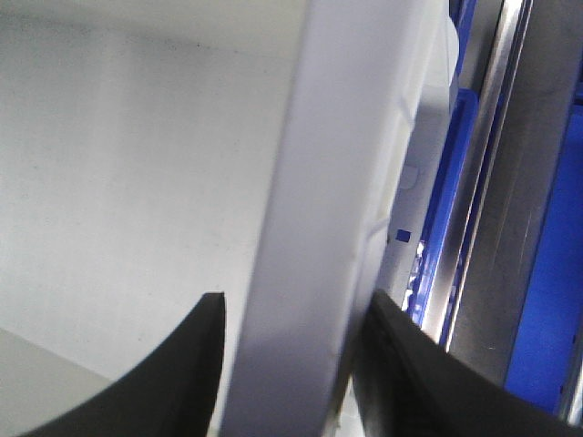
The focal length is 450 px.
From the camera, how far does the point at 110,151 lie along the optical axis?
1.075ft

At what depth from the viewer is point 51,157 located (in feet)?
1.138

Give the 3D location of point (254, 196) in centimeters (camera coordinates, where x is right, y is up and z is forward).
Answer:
(-2.5, 0.5, 30.6)

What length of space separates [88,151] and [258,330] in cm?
29.9

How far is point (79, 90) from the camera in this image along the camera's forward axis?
340 mm

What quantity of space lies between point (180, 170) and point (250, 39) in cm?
10.5

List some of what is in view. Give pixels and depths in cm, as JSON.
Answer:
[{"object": "steel rail", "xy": [492, 183], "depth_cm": 29.6}]

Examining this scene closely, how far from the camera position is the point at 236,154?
0.301m

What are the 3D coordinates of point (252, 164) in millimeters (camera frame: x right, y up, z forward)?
(-25, 27, 301)

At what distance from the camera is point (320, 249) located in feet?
0.257

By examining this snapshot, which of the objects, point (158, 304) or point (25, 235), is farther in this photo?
point (25, 235)

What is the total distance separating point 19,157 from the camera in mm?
353

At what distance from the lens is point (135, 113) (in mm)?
324

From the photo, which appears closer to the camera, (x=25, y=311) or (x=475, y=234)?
(x=475, y=234)

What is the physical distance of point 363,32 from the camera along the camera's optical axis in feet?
0.239

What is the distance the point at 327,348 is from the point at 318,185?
0.096 feet

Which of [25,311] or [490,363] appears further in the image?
[25,311]
